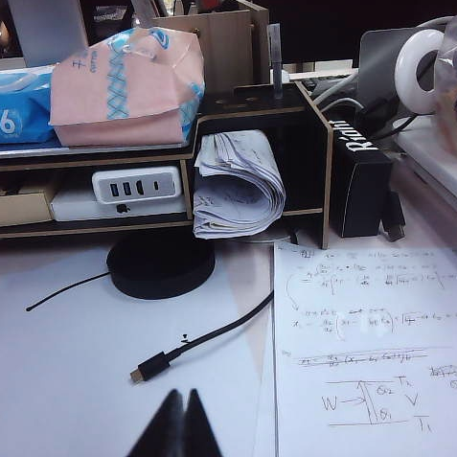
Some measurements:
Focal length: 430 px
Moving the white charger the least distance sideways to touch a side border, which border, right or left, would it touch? left
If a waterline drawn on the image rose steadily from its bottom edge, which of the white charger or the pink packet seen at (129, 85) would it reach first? the white charger
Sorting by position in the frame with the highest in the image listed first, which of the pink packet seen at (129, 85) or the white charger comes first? the pink packet
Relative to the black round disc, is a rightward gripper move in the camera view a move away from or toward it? away from
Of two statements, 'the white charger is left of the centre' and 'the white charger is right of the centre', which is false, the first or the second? the second
